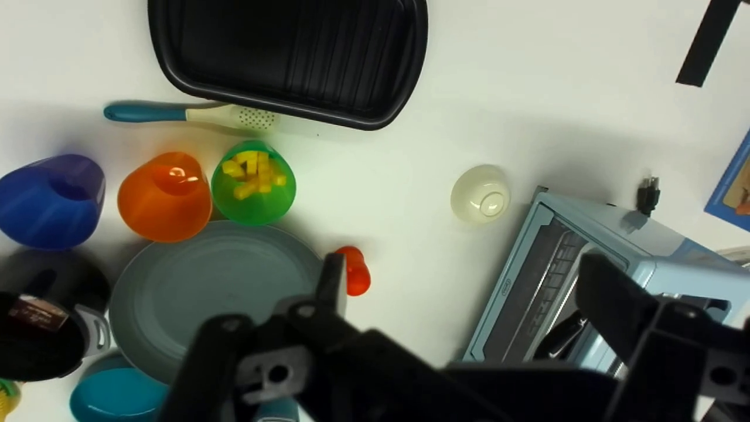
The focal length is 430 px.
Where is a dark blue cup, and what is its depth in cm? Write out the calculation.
Pixel: (50, 205)
Edge pixels: (52, 157), (52, 249)
Size in pixels = 249 − 157 = 92 px
True size ≈ 8.3 cm
Distance from the camera = focal length × true size / size in pixels = 430 × 8.3 / 92 = 38.8 cm
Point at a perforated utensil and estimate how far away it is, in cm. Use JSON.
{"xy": [152, 112], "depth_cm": 41.4}
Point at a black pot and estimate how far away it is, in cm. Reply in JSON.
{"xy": [53, 284], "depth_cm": 40.4}
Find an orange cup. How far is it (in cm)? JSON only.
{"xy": [164, 211], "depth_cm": 43.9}
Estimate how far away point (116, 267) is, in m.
0.484
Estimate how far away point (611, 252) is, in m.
0.467
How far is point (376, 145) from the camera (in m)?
0.505
